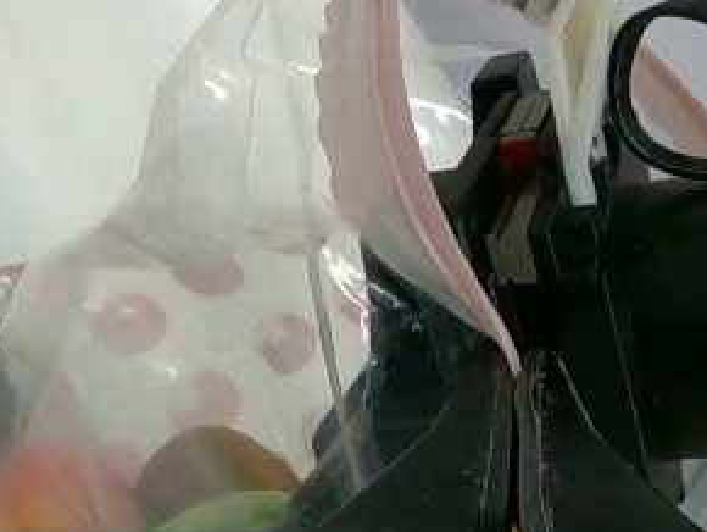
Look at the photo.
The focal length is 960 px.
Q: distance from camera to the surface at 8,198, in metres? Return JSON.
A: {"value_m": 0.418}
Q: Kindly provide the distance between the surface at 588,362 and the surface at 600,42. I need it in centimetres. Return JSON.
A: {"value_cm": 5.2}
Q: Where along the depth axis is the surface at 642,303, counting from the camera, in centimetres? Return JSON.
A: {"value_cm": 16.1}
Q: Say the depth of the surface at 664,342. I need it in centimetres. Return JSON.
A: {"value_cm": 16.0}
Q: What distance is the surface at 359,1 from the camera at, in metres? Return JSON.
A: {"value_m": 0.158}
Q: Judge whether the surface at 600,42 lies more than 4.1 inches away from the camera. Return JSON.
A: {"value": true}
